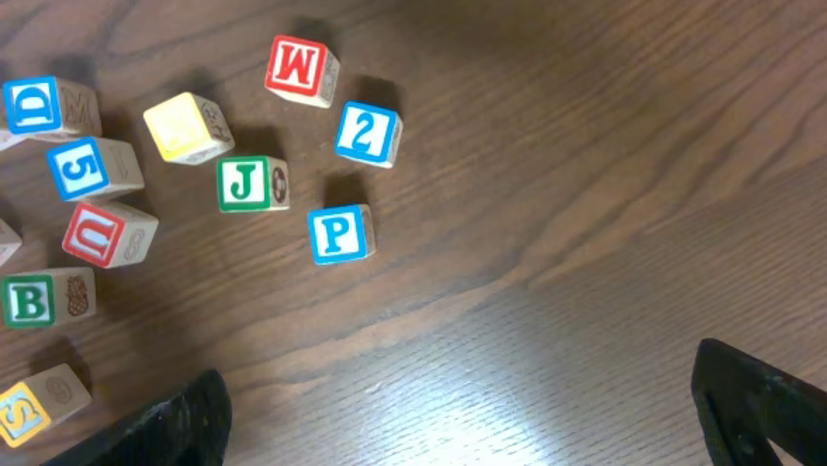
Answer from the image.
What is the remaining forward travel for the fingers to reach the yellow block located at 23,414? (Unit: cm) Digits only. 12.1
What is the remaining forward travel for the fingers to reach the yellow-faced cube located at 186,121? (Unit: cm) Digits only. 18.2
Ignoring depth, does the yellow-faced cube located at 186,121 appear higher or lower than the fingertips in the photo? higher
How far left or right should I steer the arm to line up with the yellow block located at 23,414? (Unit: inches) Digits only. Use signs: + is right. -9.7
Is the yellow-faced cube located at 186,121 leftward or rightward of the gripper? left
